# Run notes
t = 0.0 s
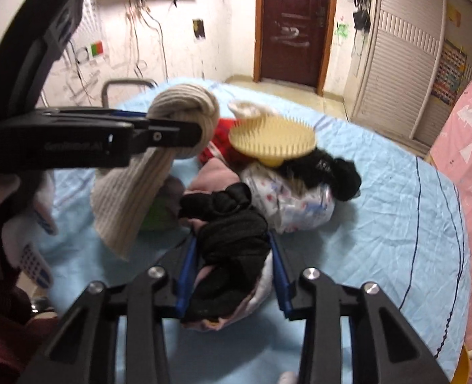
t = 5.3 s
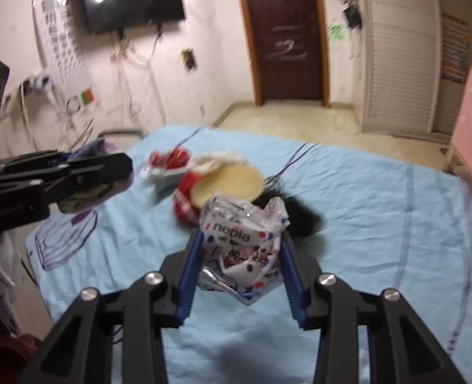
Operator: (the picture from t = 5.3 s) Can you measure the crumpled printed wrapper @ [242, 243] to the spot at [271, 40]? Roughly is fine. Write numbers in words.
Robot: two hundred sixty-five centimetres
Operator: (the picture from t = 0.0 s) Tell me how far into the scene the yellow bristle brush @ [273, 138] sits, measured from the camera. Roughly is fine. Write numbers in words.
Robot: sixteen centimetres
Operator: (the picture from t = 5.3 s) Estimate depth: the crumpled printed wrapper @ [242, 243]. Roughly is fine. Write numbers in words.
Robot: eleven centimetres
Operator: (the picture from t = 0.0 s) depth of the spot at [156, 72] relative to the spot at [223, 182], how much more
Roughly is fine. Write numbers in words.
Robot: one hundred three centimetres
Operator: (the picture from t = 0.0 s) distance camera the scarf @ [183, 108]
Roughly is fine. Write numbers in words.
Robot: fourteen centimetres
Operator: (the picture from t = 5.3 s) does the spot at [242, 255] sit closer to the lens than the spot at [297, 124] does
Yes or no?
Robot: yes
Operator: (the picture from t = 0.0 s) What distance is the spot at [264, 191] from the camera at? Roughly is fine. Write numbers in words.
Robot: thirteen centimetres
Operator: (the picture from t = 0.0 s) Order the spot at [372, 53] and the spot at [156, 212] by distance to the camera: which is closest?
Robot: the spot at [156, 212]
